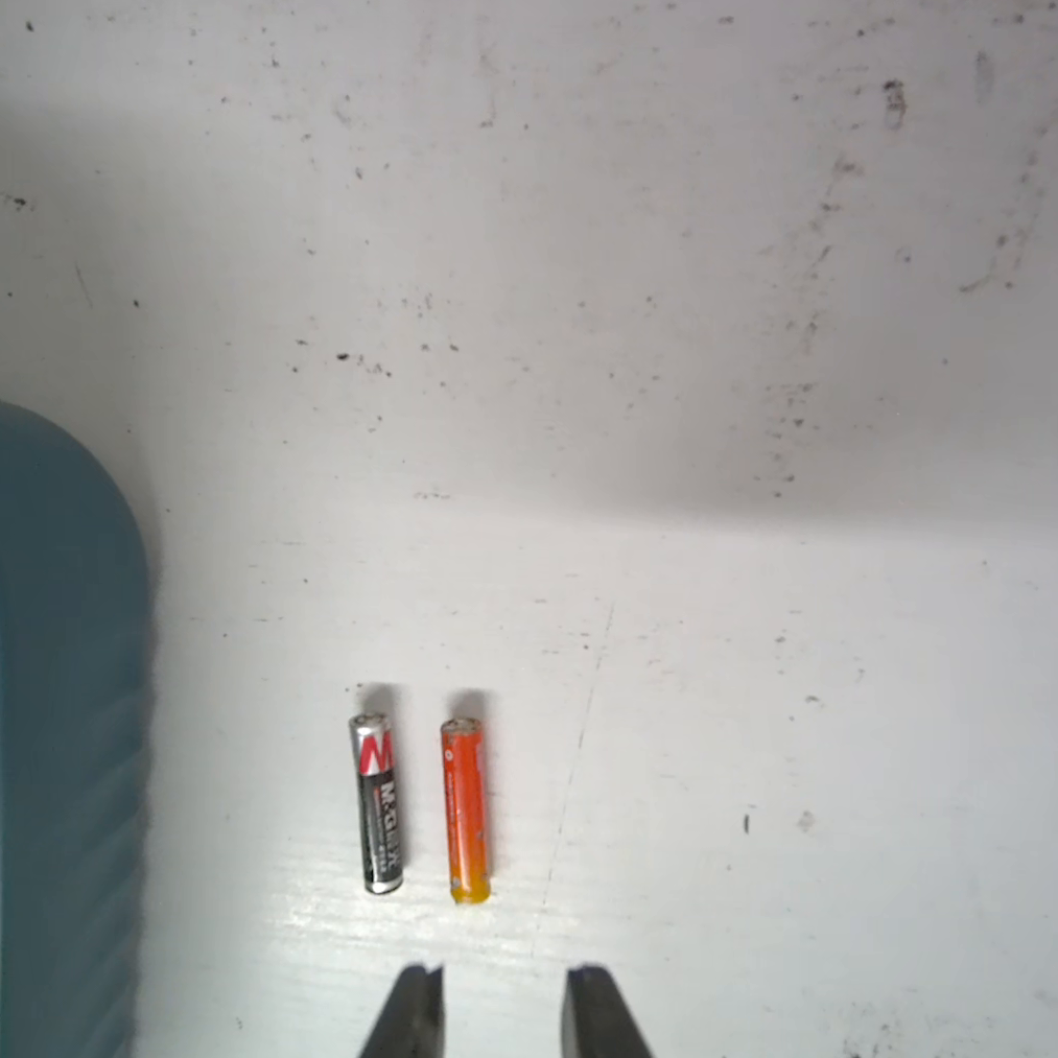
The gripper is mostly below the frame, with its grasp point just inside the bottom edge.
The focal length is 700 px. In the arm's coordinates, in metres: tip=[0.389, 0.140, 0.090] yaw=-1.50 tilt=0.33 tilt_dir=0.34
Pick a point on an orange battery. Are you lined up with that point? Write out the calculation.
Orange battery: at (457, 732)
Where the gripper would land: (516, 770)
Gap right in the image ≈ -0.013 m
Gap up in the image ≈ 0.012 m
Image right, in the arm's axes = (cos(yaw), sin(yaw)) = (cos(-1.50), sin(-1.50)) = (0.071, -0.997)
Image up, in the arm's axes = (-sin(yaw), cos(yaw)) = (0.997, 0.071)
Move = gap right × image right + gap up × image up = -0.013 × (0.071, -0.997) + 0.012 × (0.997, 0.071) = (0.011, 0.014) m
New position = tip + move = (0.389, 0.140) + (0.011, 0.014) = (0.400, 0.154) m
Length of the move = √(0.011² + 0.014²) = 0.018 m
Lined up (within 0.02 m)? 0.018 < 0.02, so yes
